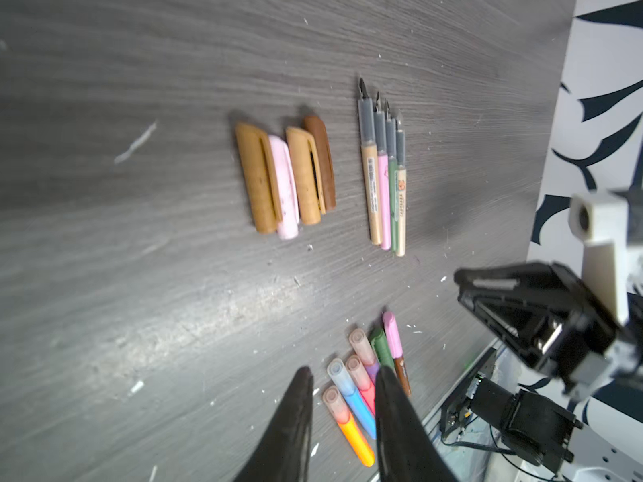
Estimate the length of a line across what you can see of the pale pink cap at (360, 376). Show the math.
True span ≈ 3.7 cm
Edges: (349, 357), (367, 389)
Span in pixels = √((367 - 349)² + (389 - 357)²) = 37 px
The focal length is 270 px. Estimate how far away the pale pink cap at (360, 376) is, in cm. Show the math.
Distance from the camera = focal length × true span / span in pixels = 270 × 3.7 / 37 = 27.0 cm
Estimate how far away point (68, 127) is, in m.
0.107
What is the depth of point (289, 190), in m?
0.165
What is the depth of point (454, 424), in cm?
46.4
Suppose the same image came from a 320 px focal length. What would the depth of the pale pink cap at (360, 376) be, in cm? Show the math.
Distance from the camera = focal length × true span / span in pixels = 320 × 3.7 / 37 = 32.0 cm
